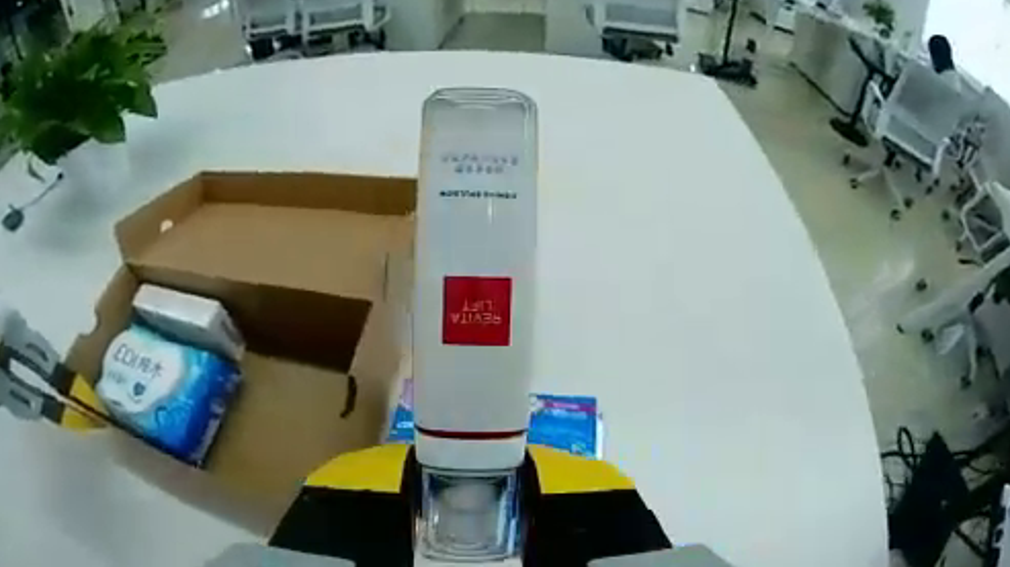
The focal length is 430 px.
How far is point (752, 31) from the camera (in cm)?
296.6
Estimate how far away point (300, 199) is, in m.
0.452
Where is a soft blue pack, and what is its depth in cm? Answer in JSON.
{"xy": [169, 389], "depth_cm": 28.4}
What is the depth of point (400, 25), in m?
2.814
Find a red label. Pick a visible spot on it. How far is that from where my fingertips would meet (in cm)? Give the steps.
Where the fingertips would meet: at (492, 433), depth ≈ 12.8 cm
Red label: at (478, 303), depth ≈ 9.5 cm
Ahead = object depth − fingertip depth = 9.5 − 12.8 = -3.3 cm
Right of the fingertips ≈ -0.6 cm
Down from the fingertips ≈ -4.5 cm
Distance = √(ahead² + right² + down²) = √((-3.3)² + (-0.6)² + (-4.5)²) = 5.6 cm
